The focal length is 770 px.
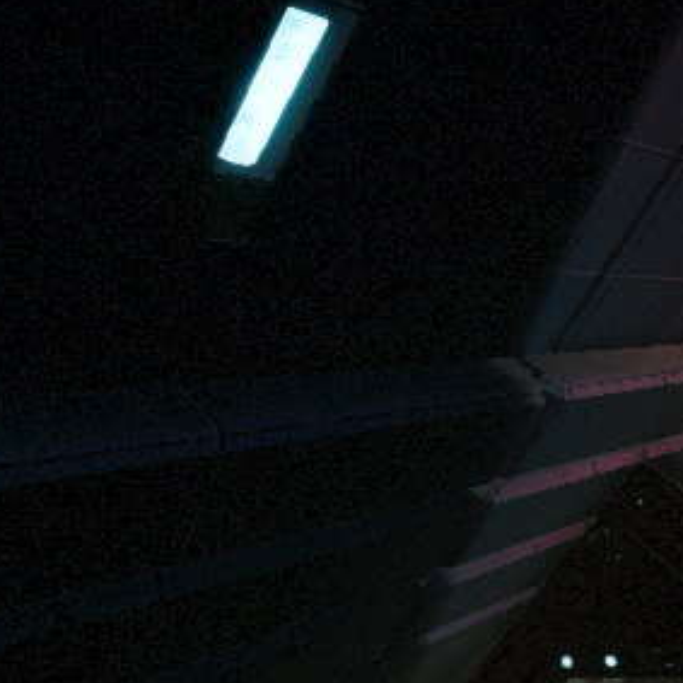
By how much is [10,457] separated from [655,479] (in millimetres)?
6399

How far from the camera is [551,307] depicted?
4.93 metres

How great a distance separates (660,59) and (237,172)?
8.01 feet

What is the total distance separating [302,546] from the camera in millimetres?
4322

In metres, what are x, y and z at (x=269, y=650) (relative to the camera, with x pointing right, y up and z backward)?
(-0.48, -2.02, -4.81)

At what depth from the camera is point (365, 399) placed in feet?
13.2

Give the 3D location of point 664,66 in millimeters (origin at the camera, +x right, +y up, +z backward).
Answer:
(1511, 1289, -4154)

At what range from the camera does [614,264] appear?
5.13 metres

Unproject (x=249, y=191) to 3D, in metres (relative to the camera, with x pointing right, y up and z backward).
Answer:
(-0.34, 0.52, -2.81)

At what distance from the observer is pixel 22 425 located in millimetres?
2693

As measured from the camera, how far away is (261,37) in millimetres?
2308

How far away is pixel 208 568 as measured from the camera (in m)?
3.82

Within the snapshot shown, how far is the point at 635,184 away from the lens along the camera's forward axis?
469 cm

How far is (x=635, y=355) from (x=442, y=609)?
2600mm

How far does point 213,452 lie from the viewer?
3.19m
